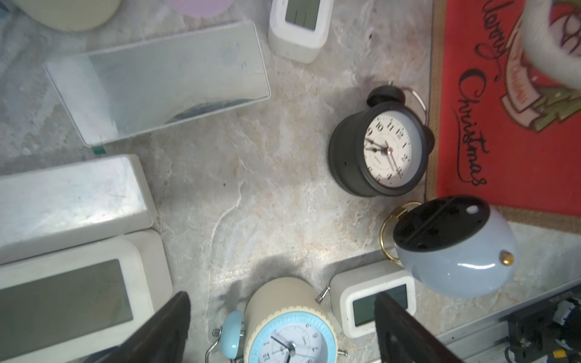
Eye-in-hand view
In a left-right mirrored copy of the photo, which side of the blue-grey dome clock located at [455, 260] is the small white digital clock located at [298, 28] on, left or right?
right
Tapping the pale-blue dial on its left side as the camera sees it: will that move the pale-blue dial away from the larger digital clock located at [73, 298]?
yes
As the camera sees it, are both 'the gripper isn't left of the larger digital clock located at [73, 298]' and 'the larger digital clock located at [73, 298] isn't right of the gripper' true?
yes
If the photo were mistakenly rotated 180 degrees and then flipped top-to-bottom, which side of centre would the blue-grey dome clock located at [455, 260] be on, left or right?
left
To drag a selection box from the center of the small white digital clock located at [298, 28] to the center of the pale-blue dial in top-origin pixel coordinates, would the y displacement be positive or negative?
positive
